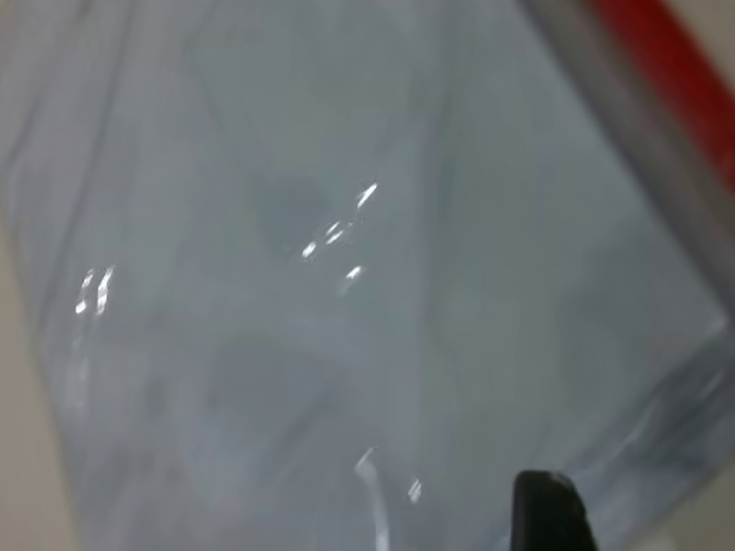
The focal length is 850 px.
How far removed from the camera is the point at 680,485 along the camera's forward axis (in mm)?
161

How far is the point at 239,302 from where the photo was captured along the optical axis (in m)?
0.244

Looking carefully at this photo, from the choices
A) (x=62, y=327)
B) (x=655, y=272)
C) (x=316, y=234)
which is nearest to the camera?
(x=655, y=272)

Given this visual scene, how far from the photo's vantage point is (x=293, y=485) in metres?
0.221

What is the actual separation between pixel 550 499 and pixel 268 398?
0.430 ft

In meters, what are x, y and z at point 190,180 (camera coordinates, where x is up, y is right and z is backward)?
(0.029, -0.054, -0.262)

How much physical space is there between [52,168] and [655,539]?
248 millimetres

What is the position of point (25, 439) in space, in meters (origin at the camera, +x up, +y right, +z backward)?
(-0.060, -0.125, -0.313)

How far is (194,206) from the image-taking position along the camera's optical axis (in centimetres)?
25.9

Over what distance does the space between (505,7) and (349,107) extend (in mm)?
48

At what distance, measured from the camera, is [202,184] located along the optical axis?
0.847 feet

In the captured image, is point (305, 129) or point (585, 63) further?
point (305, 129)

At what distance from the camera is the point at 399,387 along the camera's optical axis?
20.3 cm

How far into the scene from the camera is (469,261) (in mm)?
194

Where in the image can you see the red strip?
[685, 87]

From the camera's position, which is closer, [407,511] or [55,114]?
[407,511]

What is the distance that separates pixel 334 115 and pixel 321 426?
82 millimetres

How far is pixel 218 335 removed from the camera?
249mm
